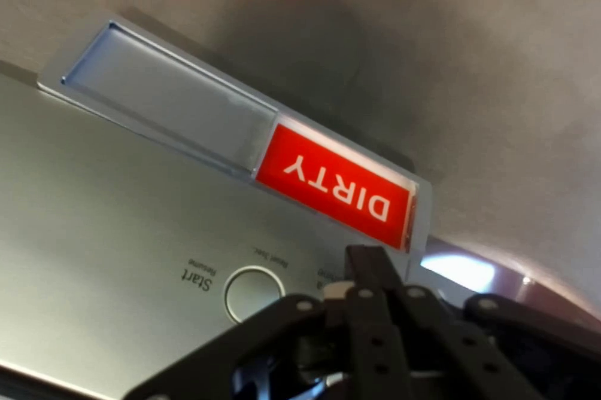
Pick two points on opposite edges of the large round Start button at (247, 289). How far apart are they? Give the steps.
Actual size ≈ 2.2 cm
Edge pixels: (225, 304), (274, 274)
Apparent size = √((274 − 225)² + (304 − 274)²) = 57 px
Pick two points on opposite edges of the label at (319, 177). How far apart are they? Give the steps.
Actual size ≈ 7.7 cm
Edge pixels: (266, 151), (409, 222)
Apparent size = √((409 − 266)² + (222 − 151)²) = 160 px
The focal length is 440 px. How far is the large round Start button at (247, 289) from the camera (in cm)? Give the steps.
Depth = focal length × actual size / apparent size = 440 × 2.2 / 57 = 17.0 cm
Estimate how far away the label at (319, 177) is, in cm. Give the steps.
Depth = focal length × actual size / apparent size = 440 × 7.7 / 160 = 21.2 cm
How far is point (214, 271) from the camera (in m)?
0.161
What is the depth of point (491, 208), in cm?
25.1
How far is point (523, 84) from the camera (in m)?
0.331
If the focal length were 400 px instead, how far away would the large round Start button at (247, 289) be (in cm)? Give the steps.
Depth = focal length × actual size / apparent size = 400 × 2.2 / 57 = 15.4 cm
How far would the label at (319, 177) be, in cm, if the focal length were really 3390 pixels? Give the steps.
Depth = focal length × actual size / apparent size = 3390 × 7.7 / 160 = 163.1 cm
